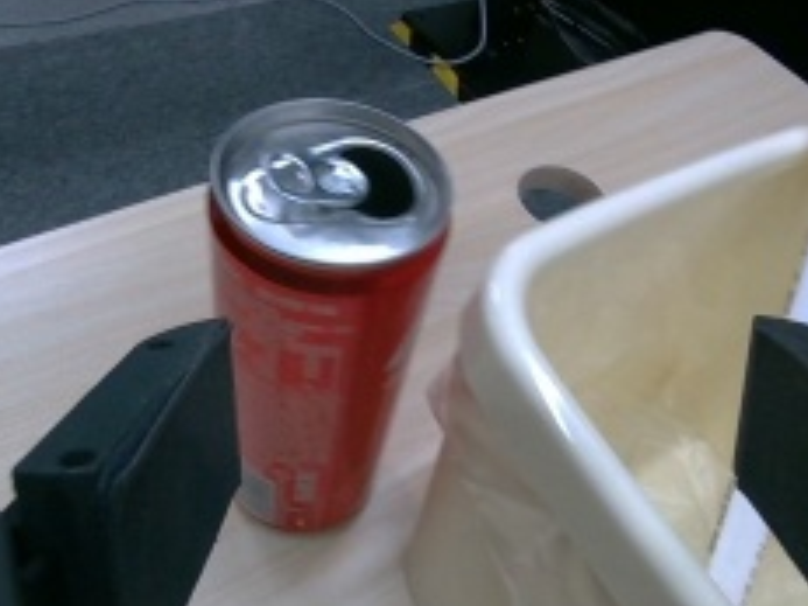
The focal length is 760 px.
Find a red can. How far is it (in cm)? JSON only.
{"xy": [327, 306], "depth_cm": 16.6}
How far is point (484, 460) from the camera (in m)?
0.162
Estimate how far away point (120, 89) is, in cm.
133.1
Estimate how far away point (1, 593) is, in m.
0.057
